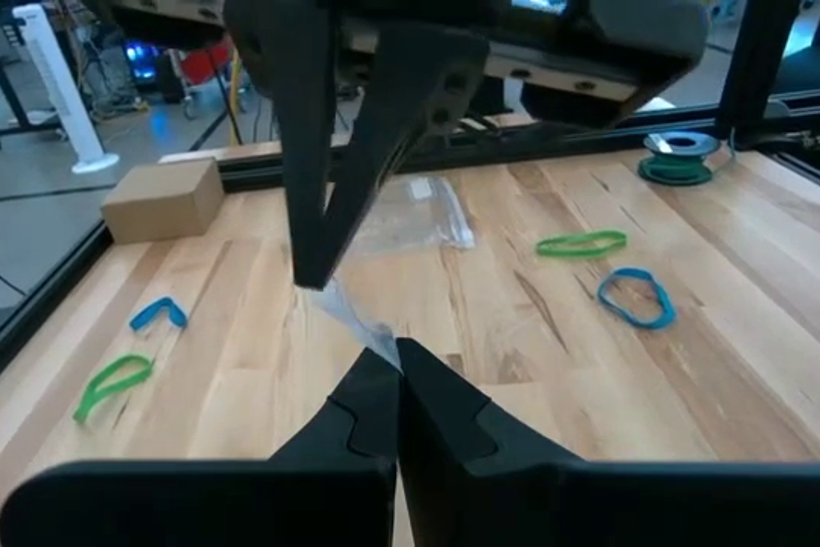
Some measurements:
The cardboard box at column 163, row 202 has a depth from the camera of 519 millimeters.
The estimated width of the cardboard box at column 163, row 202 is 134 millimeters.
